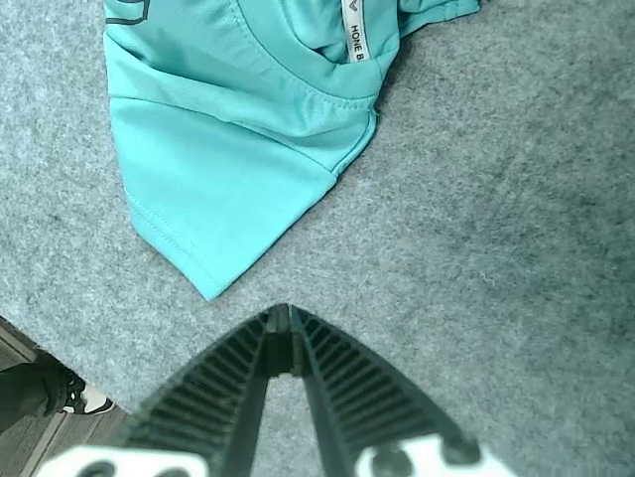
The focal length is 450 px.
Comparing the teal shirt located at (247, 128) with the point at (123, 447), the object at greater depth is the teal shirt located at (247, 128).
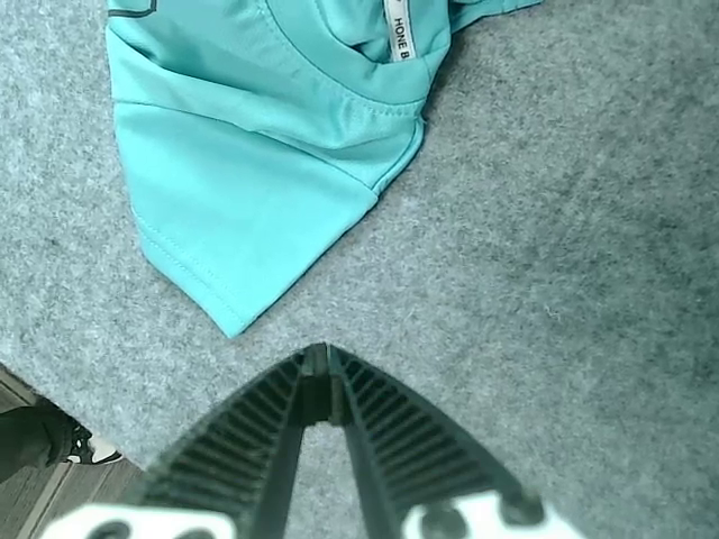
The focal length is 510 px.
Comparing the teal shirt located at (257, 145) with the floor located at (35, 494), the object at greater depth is the floor.
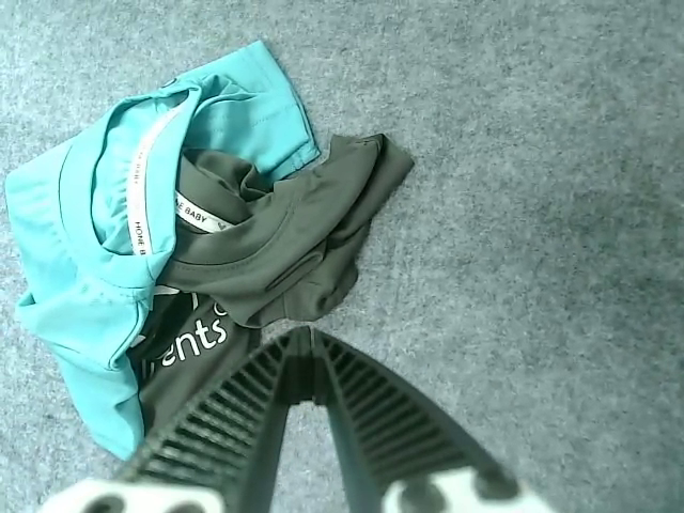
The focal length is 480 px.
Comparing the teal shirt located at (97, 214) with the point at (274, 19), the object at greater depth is the point at (274, 19).
